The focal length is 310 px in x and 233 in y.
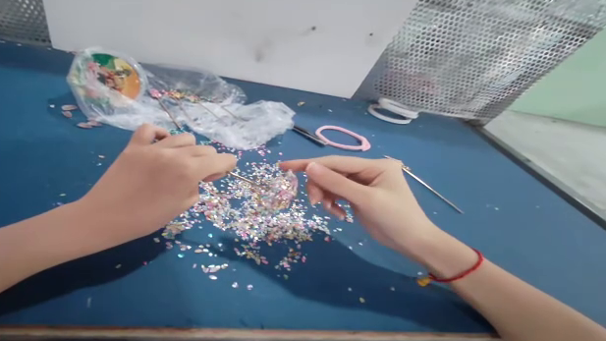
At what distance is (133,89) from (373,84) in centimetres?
52.9

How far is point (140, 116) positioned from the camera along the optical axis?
39.1 centimetres

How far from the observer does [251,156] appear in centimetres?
41.0

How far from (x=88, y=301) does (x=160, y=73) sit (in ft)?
1.602

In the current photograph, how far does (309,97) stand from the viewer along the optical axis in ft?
2.235

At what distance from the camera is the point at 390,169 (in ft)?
0.899

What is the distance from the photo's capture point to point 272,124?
446mm

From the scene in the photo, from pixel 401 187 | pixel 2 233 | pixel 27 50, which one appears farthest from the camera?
pixel 27 50

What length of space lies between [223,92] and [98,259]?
42.4 centimetres

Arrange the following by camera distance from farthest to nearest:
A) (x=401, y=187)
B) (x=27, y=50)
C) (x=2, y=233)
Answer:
1. (x=27, y=50)
2. (x=401, y=187)
3. (x=2, y=233)

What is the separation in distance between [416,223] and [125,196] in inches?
8.57

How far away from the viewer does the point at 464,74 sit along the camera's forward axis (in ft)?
2.544

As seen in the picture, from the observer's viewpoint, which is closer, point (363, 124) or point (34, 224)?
point (34, 224)

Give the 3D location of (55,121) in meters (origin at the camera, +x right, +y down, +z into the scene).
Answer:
(-0.309, -0.084, 0.338)

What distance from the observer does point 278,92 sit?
0.668 meters

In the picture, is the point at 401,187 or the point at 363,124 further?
the point at 363,124

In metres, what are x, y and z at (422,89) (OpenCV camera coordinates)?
(0.255, -0.237, 0.783)

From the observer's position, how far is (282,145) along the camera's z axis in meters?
0.462

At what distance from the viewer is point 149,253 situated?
234 millimetres

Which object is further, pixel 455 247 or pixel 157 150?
pixel 455 247

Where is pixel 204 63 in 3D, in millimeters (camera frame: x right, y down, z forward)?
(-205, -295, 629)

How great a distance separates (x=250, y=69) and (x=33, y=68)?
1.263ft

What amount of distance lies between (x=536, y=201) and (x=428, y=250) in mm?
397
